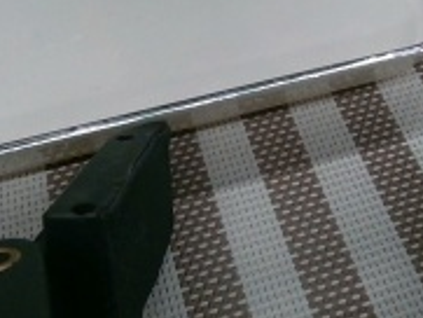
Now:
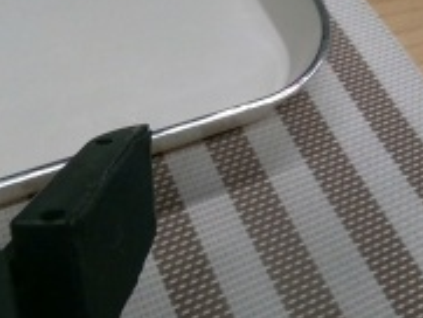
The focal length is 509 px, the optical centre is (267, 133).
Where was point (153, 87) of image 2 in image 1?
[278, 35]
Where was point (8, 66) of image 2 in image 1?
[128, 7]
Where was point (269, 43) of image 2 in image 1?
out of view
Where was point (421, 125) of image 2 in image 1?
out of view
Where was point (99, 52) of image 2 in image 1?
out of view
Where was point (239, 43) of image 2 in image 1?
out of view
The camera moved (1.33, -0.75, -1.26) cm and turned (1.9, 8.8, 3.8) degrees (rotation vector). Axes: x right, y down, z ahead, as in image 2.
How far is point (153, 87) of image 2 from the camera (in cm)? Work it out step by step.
In image 1: (278, 35)
Lens distortion: small
Without the rotation = (278, 35) rotated by (-1.9, -8.8, -3.8) degrees = (194, 54)
Disparity in x = 194 − 153 = 41 px
Pixels from centre = 194 − 267 = -73 px
Depth = (focal length × move right − pixels from centre × move ahead) / disparity = (509 × 1.33 − (-73) × (-1.26)) / 41 = (676.97 − 91.98) / 41 = 584.99 / 41 = 14.3 cm
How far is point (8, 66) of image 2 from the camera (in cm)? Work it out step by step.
In image 1: (128, 7)
Lens distortion: small
Without the rotation = (128, 7) rotated by (-1.9, -8.8, -3.8) degrees = (33, 31)
Disparity in y = 31 − 66 = -35 px
Pixels from centre = 31 − 133 = -102 px
Depth = (focal length × move down − pixels from centre × move ahead) / disparity = (509 × (-0.75) − (-102) × (-1.26)) / (-35) = (-381.75 − 128.52) / (-35) = -510.27 / (-35) = 14.6 cm
